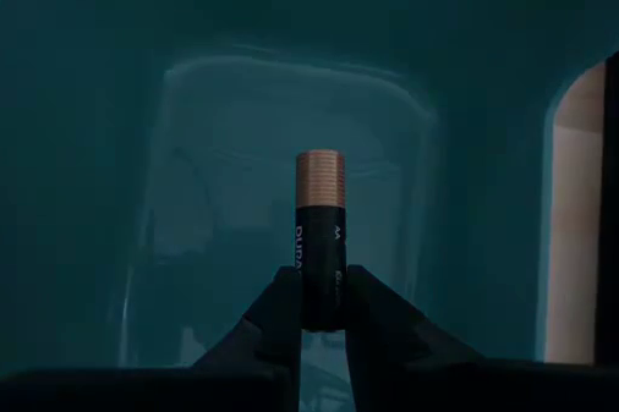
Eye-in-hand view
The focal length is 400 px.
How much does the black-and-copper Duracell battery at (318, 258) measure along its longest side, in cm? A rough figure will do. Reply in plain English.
A ruler laid along the black-and-copper Duracell battery at (318, 258) would read about 5 cm.

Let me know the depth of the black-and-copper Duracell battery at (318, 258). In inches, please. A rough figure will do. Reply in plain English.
The distance from the camera to the black-and-copper Duracell battery at (318, 258) is 4 in.

